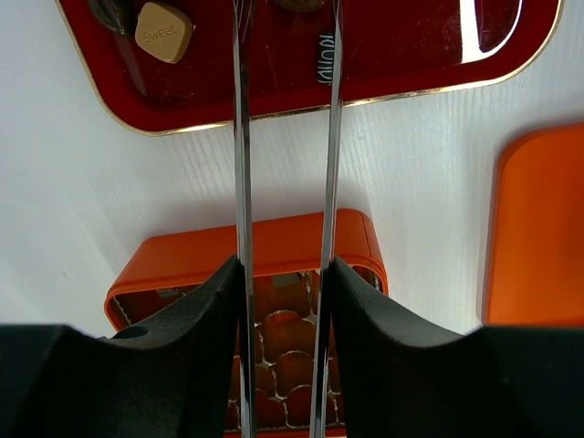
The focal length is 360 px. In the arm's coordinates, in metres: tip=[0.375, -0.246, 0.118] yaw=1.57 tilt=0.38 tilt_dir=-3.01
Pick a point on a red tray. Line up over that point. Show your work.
Red tray: pixel (404, 47)
Spot straight below the gripper: (294, 175)
Gap right in the picture ≈ 0.059 m
Gap up in the picture ≈ 0.078 m
Picture right, in the arm's axes = (cos(yaw), sin(yaw)) = (cos(1.57), sin(1.57)) = (0.001, 1.000)
Picture up, in the arm's axes = (-sin(yaw), cos(yaw)) = (-1.000, 0.001)
Move = gap right × picture right + gap up × picture up = 0.059 × (0.001, 1.000) + 0.078 × (-1.000, 0.001) = (-0.078, 0.059) m
New position = tip + move = (0.375, -0.246) + (-0.078, 0.059) = (0.297, -0.187) m
Distance to move = √((-0.078)² + 0.059²) = 0.098 m
Lined up already (within 0.02 m)? 0.098 ≥ 0.02, so no
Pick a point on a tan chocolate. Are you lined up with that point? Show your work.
Tan chocolate: pixel (162, 29)
Spot straight below the gripper: (294, 175)
Gap right in the picture ≈ -0.068 m
Gap up in the picture ≈ 0.086 m
Picture right, in the arm's axes = (cos(yaw), sin(yaw)) = (cos(1.57), sin(1.57)) = (0.001, 1.000)
Picture up, in the arm's axes = (-sin(yaw), cos(yaw)) = (-1.000, 0.001)
Move = gap right × picture right + gap up × picture up = -0.068 × (0.001, 1.000) + 0.086 × (-1.000, 0.001) = (-0.086, -0.068) m
New position = tip + move = (0.375, -0.246) + (-0.086, -0.068) = (0.289, -0.314) m
Distance to move = √((-0.086)² + (-0.068)²) = 0.110 m
Lined up (within 0.02 m)? 0.110 ≥ 0.02, so no
